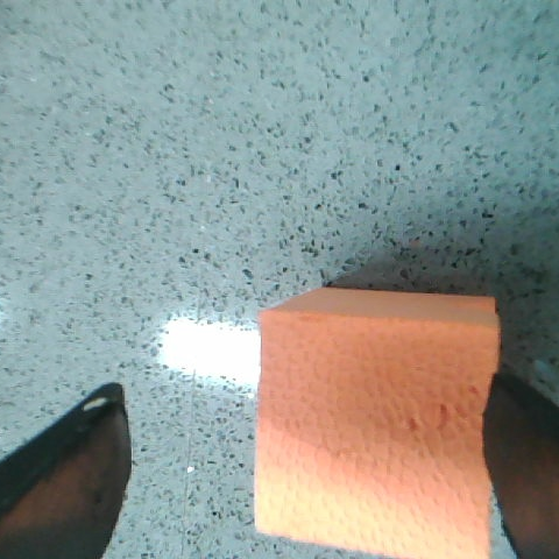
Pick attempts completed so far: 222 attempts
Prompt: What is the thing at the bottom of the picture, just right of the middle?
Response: It is an orange block that looks like foam.

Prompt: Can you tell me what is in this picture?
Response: An orange block with a dimpled surface sits on a grey speckled surface, with a dark gripper finger at each side.

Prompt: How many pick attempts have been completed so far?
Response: 222 pick attempts have been completed so far.

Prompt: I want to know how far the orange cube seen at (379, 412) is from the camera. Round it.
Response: 0.14 m

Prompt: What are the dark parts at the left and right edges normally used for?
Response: Gripping and holding things

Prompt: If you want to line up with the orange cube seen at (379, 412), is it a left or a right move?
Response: Right

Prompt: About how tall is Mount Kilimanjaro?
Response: Mount Kilimanjaro is about 5,895 metres tall.

